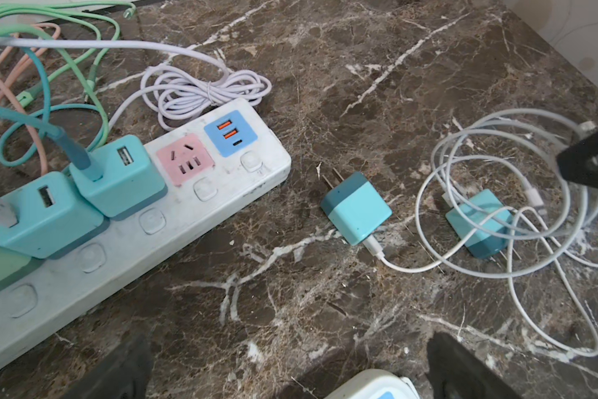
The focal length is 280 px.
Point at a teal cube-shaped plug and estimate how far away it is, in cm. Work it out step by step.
Pixel: (355, 207)
Opposite edges: (337, 185), (373, 231)
Span in the image = √((373 − 337)² + (231 − 185)²) = 58 px
Real span ≈ 4.5 cm
Depth = focal length × real span / span in the image = 280 × 4.5 / 58 = 21.7 cm
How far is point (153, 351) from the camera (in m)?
0.194
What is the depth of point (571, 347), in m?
0.231
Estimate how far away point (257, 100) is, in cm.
27.4
